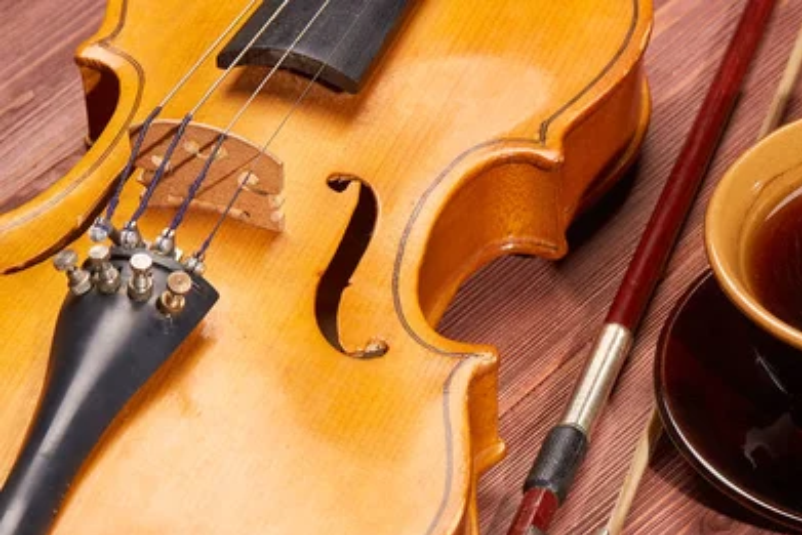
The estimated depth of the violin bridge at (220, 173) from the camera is 76.8 cm.
